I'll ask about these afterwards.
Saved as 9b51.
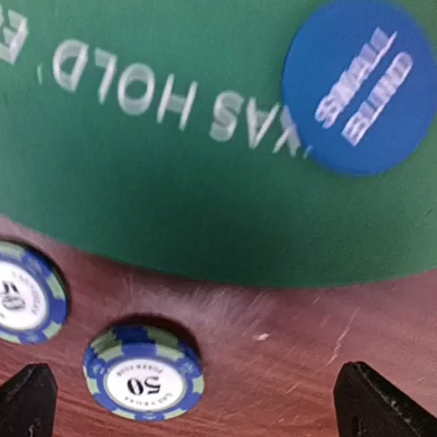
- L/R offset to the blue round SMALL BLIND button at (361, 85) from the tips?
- 0.043 m right
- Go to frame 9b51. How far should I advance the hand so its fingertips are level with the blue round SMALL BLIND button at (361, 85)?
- about 0.031 m
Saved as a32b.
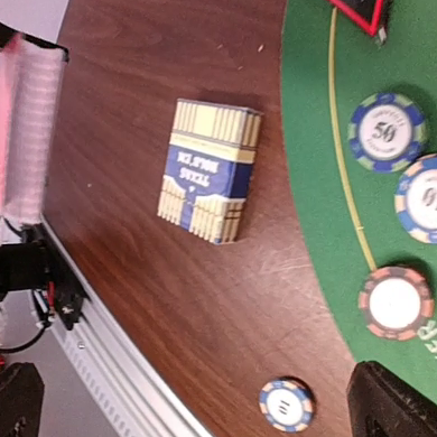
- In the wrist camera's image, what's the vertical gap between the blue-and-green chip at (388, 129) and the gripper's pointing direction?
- 0.047 m up
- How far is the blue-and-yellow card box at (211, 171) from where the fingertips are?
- about 0.173 m
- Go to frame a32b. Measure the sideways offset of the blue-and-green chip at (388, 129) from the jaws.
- 0.095 m right
